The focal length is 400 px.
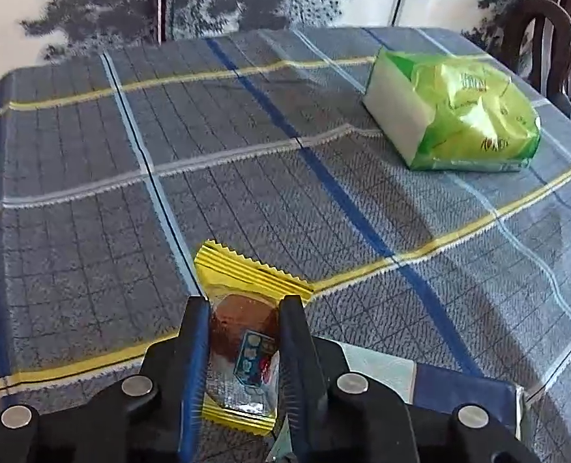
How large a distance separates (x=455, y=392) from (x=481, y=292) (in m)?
0.078

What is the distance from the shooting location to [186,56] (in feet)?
1.108

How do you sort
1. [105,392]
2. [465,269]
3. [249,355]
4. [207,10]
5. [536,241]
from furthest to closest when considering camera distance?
[207,10] → [536,241] → [465,269] → [249,355] → [105,392]

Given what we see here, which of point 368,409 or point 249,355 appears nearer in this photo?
point 368,409

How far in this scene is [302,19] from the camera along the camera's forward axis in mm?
592

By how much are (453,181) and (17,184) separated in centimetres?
30.2

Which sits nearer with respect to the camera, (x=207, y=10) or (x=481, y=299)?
(x=481, y=299)

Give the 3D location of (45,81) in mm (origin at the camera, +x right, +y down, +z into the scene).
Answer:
(-204, -127, 282)

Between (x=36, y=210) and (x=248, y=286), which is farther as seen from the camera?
(x=36, y=210)

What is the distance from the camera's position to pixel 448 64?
27.2 cm

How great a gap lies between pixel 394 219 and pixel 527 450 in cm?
19.4

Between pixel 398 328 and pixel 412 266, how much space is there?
42 mm

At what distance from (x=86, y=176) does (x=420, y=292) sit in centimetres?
20.8

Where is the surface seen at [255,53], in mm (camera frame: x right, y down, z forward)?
(-27, -172, 360)

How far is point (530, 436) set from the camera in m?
0.164

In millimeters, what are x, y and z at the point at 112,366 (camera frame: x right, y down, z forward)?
(-75, 61, 159)

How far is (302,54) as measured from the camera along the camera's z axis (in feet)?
1.229

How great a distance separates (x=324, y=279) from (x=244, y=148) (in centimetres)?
11.0

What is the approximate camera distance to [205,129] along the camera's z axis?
27.2 centimetres

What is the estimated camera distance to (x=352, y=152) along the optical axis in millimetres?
276

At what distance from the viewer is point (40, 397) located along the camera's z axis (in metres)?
0.140

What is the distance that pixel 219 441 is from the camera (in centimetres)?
14.8

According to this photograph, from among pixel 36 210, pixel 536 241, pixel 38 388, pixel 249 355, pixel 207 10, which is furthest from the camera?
pixel 207 10
